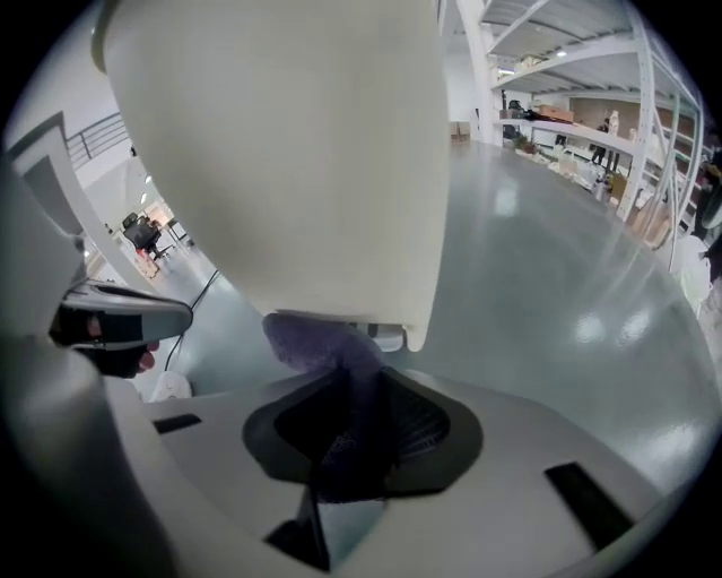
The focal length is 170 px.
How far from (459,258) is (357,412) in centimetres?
32.0

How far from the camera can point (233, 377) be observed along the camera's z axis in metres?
0.237

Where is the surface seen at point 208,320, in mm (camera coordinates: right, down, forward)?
(-401, 86, 357)

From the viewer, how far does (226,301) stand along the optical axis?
39.2 centimetres

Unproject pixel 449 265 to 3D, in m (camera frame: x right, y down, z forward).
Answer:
(0.169, -0.045, 0.303)

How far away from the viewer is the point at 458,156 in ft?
3.071

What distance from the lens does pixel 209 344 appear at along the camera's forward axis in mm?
300

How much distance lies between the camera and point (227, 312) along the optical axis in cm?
36.0

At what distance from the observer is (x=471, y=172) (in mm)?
655

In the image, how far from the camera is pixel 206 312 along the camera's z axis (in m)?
0.384

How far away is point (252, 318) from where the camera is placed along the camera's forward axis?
325mm

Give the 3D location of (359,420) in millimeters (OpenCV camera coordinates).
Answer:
(-1, 85, 96)

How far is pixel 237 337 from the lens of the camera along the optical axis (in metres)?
0.298

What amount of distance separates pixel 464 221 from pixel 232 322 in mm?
622

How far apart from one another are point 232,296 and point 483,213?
0.733m

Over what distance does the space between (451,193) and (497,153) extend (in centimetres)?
121.4
